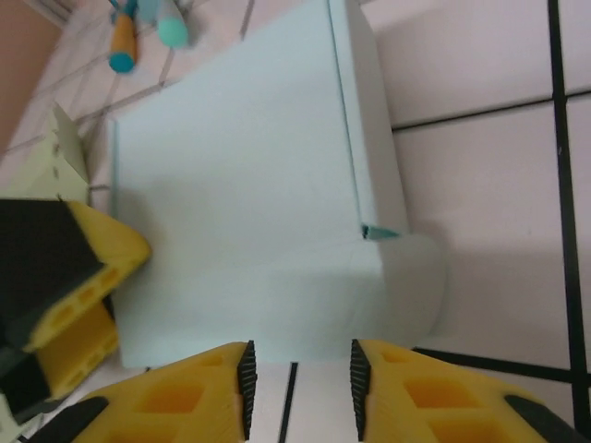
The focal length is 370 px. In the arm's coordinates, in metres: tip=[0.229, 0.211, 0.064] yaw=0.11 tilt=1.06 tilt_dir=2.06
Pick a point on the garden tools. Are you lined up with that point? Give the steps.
Garden tools: at (172, 29)
Where the gripper would land if lowered straight down: (388, 375)
Error right in the image ≈ -0.138 m
Error up in the image ≈ 0.277 m
Image right, in the arm's axes = (cos(yaw), sin(yaw)) = (cos(0.11), sin(0.11)) = (0.994, 0.110)
Image up, in the arm's axes = (-sin(yaw), cos(yaw)) = (-0.110, 0.994)
Move = error right × image right + error up × image up = -0.138 × (0.994, 0.110) + 0.277 × (-0.110, 0.994) = (-0.168, 0.260) m
Goal = tip + move = (0.229, 0.211) + (-0.168, 0.260) = (0.061, 0.471) m
Length of the move = √((-0.168)² + 0.260²) = 0.310 m
Lined up (within 0.02 m)? 0.310 ≥ 0.02, so no
